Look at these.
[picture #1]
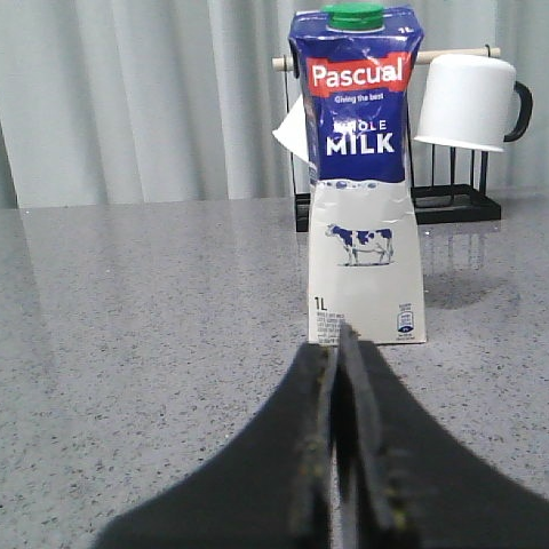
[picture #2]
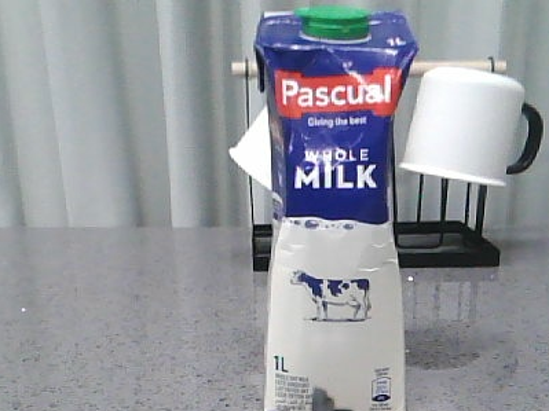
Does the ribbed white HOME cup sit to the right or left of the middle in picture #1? Right
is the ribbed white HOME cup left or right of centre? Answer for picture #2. Right
